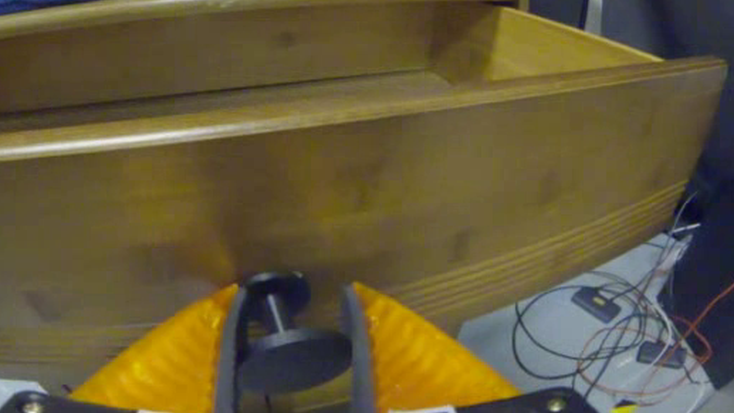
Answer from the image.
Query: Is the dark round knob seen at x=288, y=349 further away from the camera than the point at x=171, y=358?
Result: Yes
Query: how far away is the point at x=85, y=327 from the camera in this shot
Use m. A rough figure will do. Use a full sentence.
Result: From where the picture was taken, the point at x=85, y=327 is about 0.13 metres away.
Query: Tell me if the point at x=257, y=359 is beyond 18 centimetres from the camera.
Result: No
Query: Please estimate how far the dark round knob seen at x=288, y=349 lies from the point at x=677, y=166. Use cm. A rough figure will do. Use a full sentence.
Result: The direct distance between the dark round knob seen at x=288, y=349 and the point at x=677, y=166 works out to 24 centimetres.
